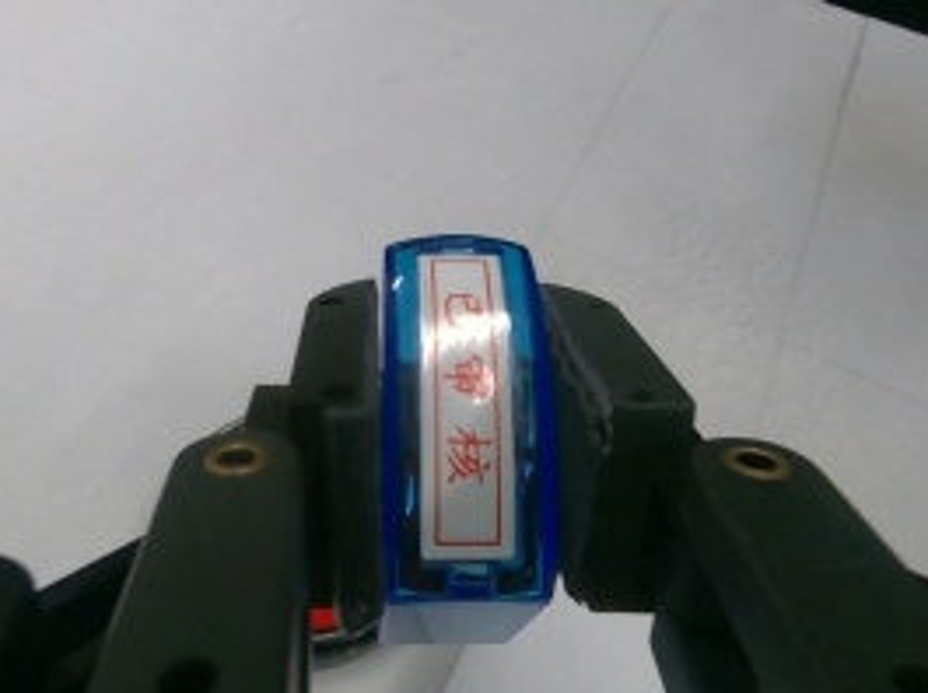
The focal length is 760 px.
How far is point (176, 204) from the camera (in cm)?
25.9
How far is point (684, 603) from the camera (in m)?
0.081
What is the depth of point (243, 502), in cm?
7.3
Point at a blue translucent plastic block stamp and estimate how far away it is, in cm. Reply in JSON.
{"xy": [467, 351], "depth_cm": 10.3}
